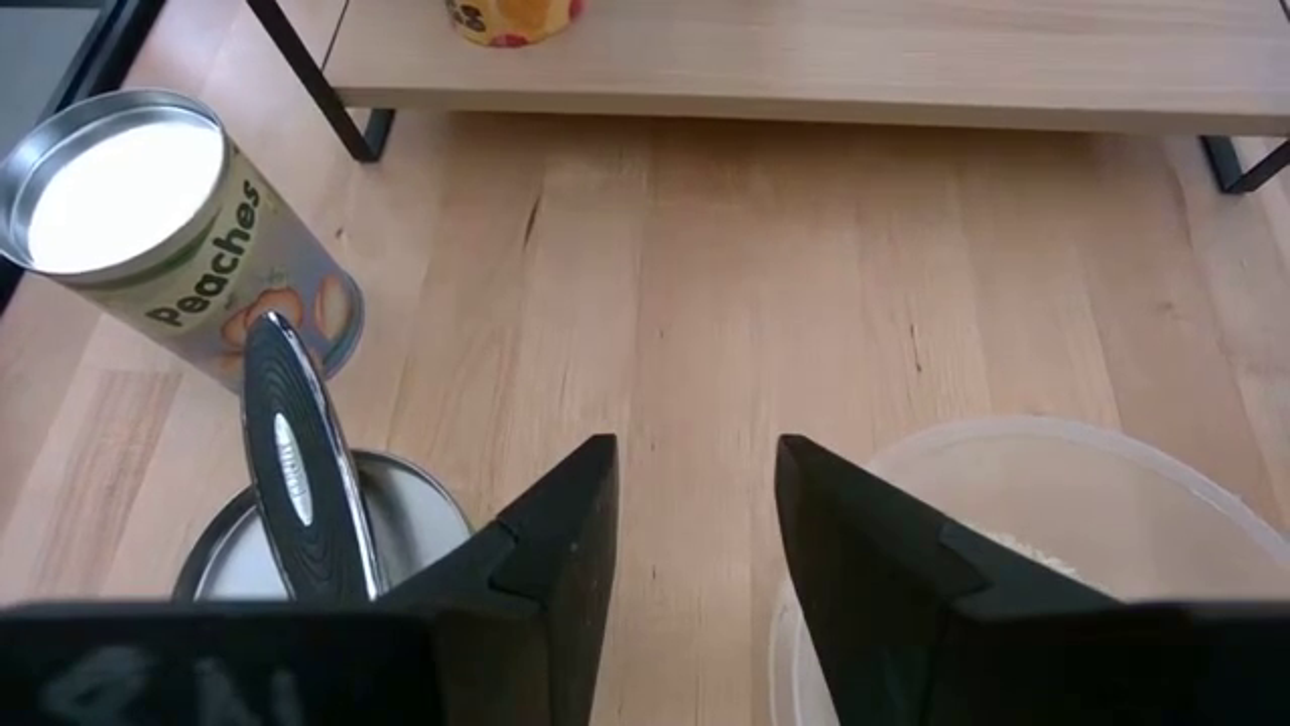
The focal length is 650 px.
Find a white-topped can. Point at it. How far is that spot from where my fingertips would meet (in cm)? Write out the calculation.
Where the fingertips would meet: at (710, 474), depth ≈ 10.9 cm
White-topped can: at (146, 214), depth ≈ 18.5 cm
Forward = object depth - fingertip depth = 18.5 - 10.9 = 7.6 cm
Right of the fingertips ≈ -15.4 cm
Down from the fingertips ≈ -6.1 cm
Total distance = √(forward² + right² + down²) = √(7.6² + (-15.4)² + (-6.1)²) = 18.2 cm
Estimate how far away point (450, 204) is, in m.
0.30
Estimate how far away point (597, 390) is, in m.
0.26
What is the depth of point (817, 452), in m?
0.10
